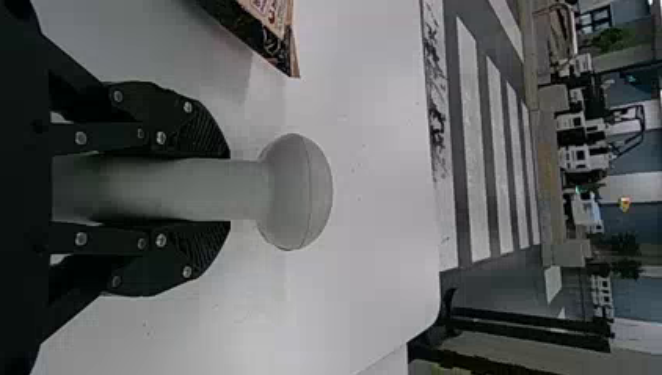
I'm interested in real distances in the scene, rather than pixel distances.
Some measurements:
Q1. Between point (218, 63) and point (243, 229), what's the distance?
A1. approximately 12.5cm

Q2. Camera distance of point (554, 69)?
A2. approximately 589.6cm

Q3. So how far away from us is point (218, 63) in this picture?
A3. approximately 25.2cm

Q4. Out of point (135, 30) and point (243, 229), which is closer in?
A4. point (135, 30)

